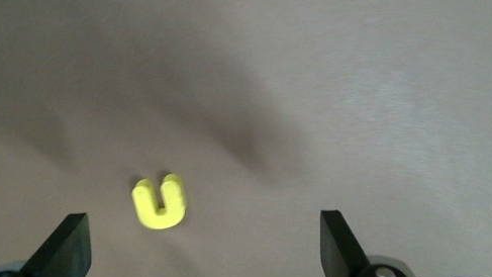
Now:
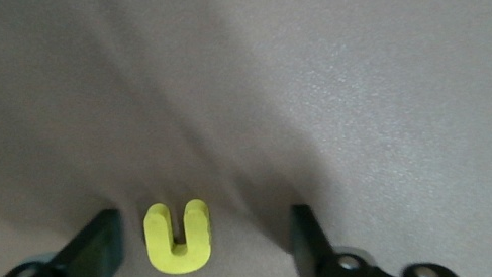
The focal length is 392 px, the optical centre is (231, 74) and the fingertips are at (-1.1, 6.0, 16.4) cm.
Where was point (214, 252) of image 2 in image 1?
[189, 210]
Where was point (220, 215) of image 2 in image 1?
[197, 179]
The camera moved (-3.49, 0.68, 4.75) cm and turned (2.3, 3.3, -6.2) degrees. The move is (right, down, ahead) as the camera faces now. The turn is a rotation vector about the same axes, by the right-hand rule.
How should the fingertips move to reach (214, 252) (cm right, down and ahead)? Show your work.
Match in image 1: (189, 210)
Lens distortion: small
Without the rotation = (189, 210) rotated by (-2.3, -3.3, 6.2) degrees = (150, 222)
Disparity in x = 150 - 214 = -64 px
Pixels from centre = 150 - 231 = -81 px
Depth = (focal length * move right - pixels from centre * move ahead) / disparity = (392 * (-3.49) - (-81) * 4.75) / (-64) = (-1368.08 - (-384.75)) / (-64) = -983.33 / (-64) = 15.4 cm
Right of the camera = (x - centre x) * depth / focal length = (214 - 231) * 15.4 / 392 = -0.7 cm
Down from the camera = (y - centre y) * depth / focal length = (252 - 74) * 15.4 / 392 = 7.0 cm
From the fingertips = (right, down, depth) - fingertips = (-0.7, 7.0, 15.4) - (-1.1, 6.0, 16.4) = (0.4, 1.0, -1.0) cm
Would closing now pinch that exact spot? yes
